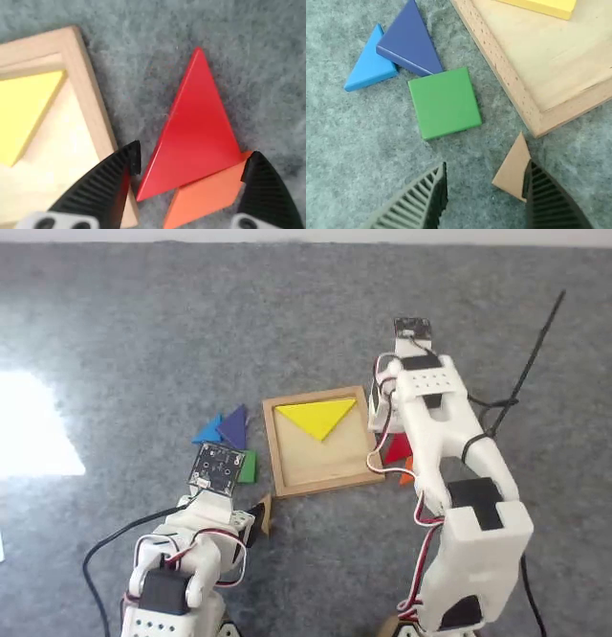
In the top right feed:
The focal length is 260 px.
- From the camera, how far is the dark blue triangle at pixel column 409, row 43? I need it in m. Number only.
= 0.145
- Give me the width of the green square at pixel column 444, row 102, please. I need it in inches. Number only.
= 1.2
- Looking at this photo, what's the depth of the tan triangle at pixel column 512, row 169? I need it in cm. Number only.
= 13.1
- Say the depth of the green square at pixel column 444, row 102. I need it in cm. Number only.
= 13.1
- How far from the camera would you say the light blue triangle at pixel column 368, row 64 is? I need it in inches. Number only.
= 5.8
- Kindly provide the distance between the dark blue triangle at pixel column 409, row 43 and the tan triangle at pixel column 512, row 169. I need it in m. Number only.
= 0.088
